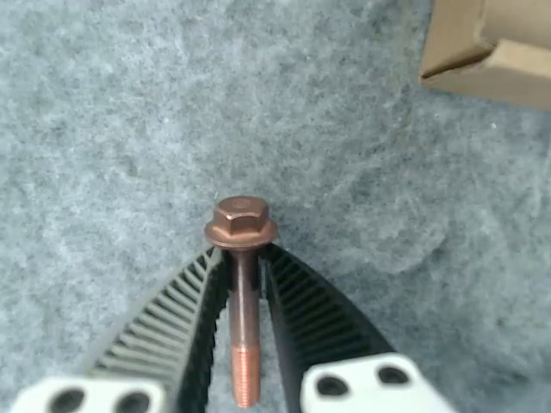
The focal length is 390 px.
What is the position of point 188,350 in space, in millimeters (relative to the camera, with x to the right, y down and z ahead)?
(-19, 31, 84)

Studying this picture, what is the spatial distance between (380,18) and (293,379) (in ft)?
0.378

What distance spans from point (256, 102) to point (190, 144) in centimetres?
2.7

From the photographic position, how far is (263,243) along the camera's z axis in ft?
0.353

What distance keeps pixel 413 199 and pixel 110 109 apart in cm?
10.9

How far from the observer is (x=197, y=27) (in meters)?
0.133

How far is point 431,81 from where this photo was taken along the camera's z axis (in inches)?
4.84

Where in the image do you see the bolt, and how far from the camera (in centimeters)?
(241, 225), 10.7 centimeters

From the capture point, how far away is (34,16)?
0.133m

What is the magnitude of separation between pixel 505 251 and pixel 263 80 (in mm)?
103

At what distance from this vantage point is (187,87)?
0.134 meters

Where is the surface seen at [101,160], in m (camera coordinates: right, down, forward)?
(-0.061, -0.016, 0.136)

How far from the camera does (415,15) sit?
130 millimetres

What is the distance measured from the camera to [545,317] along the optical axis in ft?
0.450

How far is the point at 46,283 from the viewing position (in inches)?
5.52
